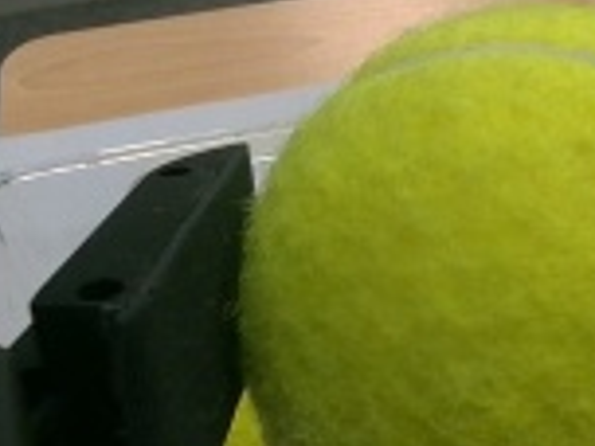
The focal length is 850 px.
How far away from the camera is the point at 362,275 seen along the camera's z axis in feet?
0.28

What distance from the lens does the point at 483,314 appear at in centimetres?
7.8

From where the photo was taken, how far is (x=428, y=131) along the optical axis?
8.4cm

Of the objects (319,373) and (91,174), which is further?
(91,174)

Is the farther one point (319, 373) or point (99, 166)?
point (99, 166)

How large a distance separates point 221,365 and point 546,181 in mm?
42

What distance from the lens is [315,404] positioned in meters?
0.09

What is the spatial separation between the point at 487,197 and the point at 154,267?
32mm

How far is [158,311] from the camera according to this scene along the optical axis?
8.2 centimetres

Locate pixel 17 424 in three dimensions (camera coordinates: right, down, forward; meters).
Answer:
(-0.022, 0.016, 0.073)

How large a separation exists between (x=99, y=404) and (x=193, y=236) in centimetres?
2.0

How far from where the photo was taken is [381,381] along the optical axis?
0.08 meters

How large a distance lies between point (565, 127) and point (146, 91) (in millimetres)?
358

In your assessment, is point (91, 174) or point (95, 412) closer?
point (95, 412)

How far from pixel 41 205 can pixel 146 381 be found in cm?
27.4

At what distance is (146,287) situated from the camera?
0.08 meters

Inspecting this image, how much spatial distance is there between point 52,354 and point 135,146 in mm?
286

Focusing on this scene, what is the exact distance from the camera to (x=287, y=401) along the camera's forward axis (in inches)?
3.63

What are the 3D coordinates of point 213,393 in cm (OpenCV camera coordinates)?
(-0.9, 1.8, 9.5)

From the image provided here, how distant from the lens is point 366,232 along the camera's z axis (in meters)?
0.09

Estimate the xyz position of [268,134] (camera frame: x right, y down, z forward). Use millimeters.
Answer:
(-10, -35, 358)
